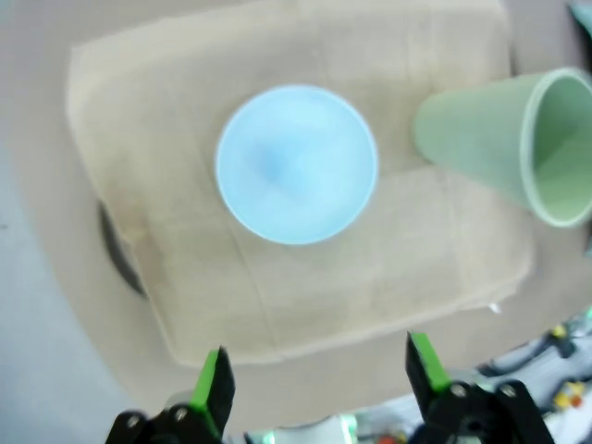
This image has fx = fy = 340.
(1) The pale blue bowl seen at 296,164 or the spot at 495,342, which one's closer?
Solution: the pale blue bowl seen at 296,164
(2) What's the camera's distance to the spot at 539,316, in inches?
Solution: about 17.0 in
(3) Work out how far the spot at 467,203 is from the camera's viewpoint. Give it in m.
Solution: about 0.320 m
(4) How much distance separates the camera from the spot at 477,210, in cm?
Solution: about 32.3 cm
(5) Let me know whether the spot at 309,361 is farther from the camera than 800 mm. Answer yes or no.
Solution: no
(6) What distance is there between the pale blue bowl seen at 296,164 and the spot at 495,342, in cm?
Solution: about 41.9 cm
